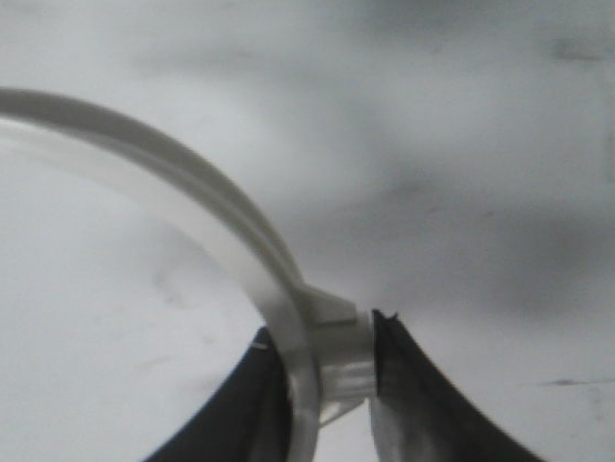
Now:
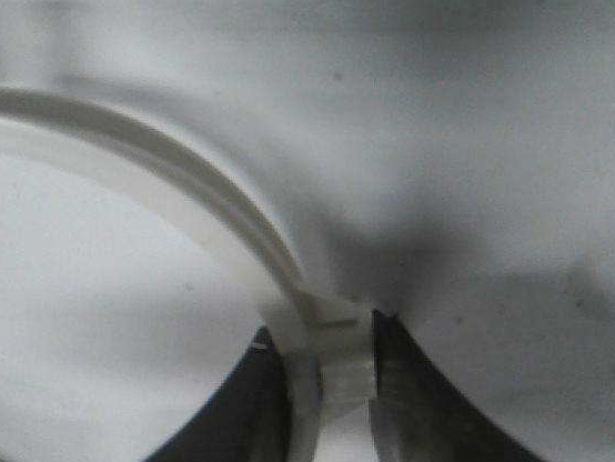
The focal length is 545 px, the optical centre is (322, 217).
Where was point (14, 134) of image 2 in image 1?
moved
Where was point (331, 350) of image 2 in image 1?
moved
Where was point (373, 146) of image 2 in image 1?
[8, 224]
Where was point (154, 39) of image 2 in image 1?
out of view
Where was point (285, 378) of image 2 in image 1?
on the gripper
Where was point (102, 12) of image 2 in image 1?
out of view
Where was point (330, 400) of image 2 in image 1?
moved
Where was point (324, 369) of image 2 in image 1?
moved
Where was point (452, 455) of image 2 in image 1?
on the gripper
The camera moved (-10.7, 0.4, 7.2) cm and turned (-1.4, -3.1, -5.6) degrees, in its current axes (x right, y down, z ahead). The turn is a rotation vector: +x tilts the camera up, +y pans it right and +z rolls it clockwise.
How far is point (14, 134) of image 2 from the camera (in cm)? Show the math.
Same point in image 1: it moved, so can't triangulate
Estimated depth ≈ 8.7 cm
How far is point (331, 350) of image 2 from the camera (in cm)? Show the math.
Same point in image 1: it moved, so can't triangulate
Estimated depth ≈ 10.4 cm
